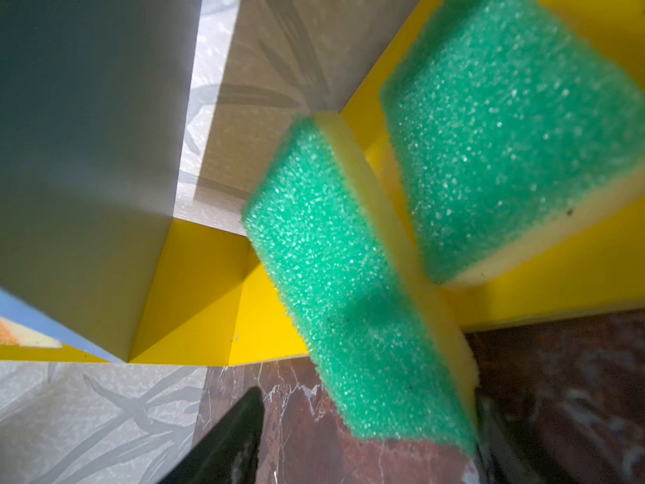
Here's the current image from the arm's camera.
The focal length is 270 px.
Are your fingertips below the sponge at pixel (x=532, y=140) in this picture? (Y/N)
Y
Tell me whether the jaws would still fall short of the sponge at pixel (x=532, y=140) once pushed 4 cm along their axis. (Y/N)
N
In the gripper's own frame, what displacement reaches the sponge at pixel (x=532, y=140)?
right: 4.6 cm / up: 7.8 cm / forward: 1.6 cm
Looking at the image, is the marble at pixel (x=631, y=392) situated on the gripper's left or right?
right
